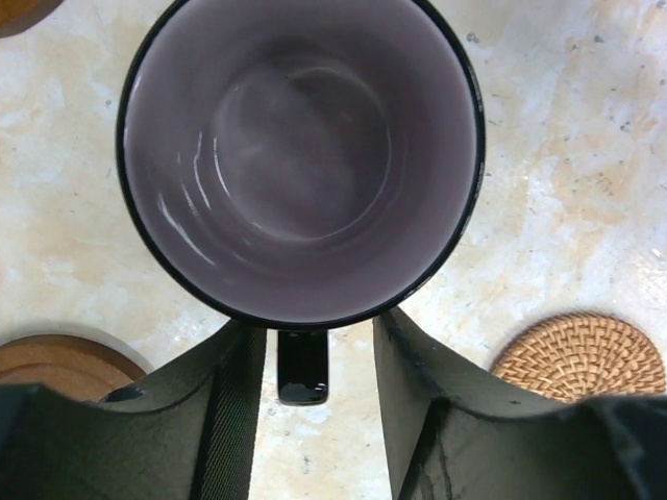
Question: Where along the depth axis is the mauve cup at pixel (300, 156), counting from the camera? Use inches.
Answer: 6.2 inches

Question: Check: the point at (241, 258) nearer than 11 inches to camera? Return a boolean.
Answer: true

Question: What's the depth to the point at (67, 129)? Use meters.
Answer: 0.189 meters

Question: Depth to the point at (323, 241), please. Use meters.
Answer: 0.155 meters

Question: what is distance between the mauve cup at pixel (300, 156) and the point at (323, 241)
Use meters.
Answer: 0.031 meters

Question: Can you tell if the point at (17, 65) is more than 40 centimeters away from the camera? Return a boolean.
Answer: false

